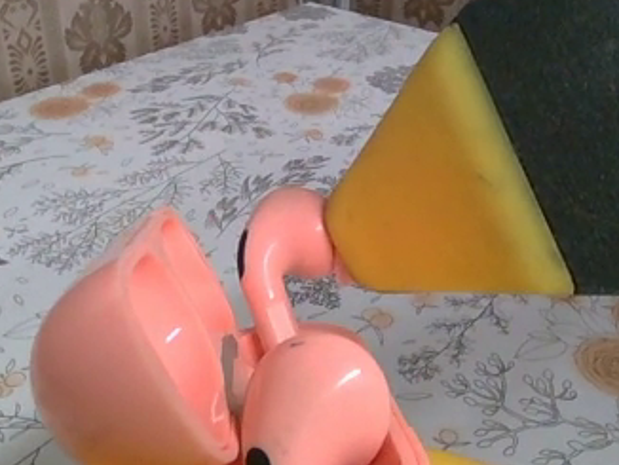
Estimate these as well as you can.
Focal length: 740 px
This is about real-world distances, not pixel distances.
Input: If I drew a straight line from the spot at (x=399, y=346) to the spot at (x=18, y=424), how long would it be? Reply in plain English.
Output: Looks like 15.7cm.
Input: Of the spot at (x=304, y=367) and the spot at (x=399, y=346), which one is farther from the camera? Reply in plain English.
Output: Probably the spot at (x=399, y=346).
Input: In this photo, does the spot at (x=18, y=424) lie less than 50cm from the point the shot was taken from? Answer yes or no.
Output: Yes.
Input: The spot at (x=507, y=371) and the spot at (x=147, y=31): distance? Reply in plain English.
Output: Straight line: 46.5cm.
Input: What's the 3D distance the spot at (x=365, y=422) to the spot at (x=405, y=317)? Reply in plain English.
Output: 27.0cm
